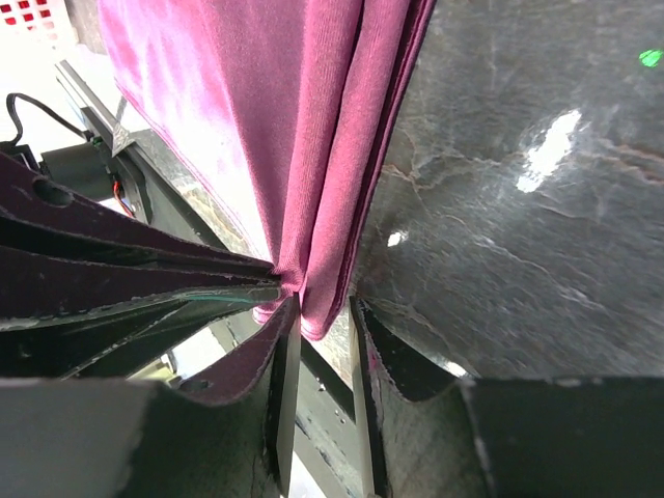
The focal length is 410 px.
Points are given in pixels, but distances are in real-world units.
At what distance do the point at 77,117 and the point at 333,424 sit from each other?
1.737 ft

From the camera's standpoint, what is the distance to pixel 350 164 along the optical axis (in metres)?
0.120

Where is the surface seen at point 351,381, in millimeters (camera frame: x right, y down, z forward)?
(10, 60, 184)

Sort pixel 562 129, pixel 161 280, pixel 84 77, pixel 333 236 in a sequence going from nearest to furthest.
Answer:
1. pixel 562 129
2. pixel 161 280
3. pixel 333 236
4. pixel 84 77

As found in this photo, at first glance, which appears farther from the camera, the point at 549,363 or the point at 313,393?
the point at 313,393

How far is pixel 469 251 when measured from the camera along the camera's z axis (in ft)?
0.329

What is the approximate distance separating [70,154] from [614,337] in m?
0.471

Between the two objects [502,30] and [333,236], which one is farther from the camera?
[333,236]

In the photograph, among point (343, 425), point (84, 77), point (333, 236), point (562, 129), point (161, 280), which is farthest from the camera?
point (84, 77)

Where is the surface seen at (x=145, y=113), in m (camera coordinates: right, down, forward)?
(-0.123, -0.091, 0.269)

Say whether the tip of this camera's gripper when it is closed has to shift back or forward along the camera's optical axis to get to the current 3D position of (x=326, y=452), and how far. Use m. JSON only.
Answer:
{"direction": "forward", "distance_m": 0.094}

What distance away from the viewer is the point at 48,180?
0.106m

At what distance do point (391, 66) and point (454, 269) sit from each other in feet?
0.174

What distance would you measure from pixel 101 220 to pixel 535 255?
112 millimetres

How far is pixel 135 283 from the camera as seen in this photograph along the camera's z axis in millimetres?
111

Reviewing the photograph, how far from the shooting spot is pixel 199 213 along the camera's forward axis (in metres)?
0.276

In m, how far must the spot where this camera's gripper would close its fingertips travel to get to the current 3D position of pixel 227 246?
0.122

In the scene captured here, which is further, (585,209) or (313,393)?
(313,393)

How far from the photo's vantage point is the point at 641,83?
61 millimetres

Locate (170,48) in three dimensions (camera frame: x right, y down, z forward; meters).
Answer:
(-0.080, -0.101, 0.201)

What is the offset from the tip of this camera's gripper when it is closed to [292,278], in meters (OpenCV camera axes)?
(-0.013, -0.009, 0.015)

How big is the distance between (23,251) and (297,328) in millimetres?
84

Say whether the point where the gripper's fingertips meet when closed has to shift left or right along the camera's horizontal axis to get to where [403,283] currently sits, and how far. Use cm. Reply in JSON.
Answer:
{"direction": "right", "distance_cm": 2.5}

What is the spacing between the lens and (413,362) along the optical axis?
8.7cm

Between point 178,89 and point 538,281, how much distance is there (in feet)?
0.665

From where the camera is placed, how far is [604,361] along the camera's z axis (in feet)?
0.271

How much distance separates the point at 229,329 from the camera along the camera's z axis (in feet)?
1.036
